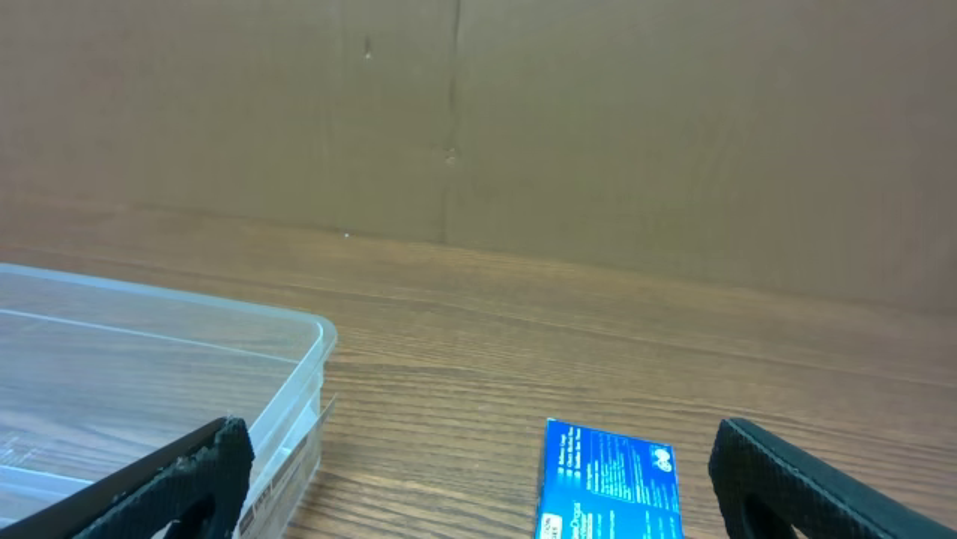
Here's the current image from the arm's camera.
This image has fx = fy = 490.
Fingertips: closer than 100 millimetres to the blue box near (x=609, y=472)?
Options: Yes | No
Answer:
No
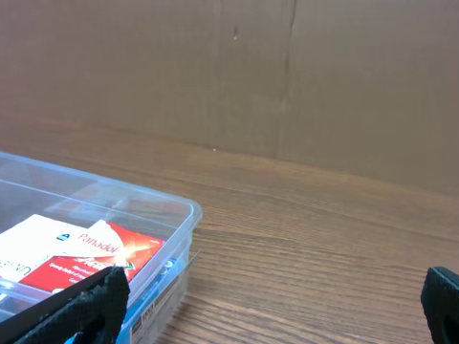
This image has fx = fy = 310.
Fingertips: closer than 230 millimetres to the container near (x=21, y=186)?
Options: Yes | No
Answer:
No
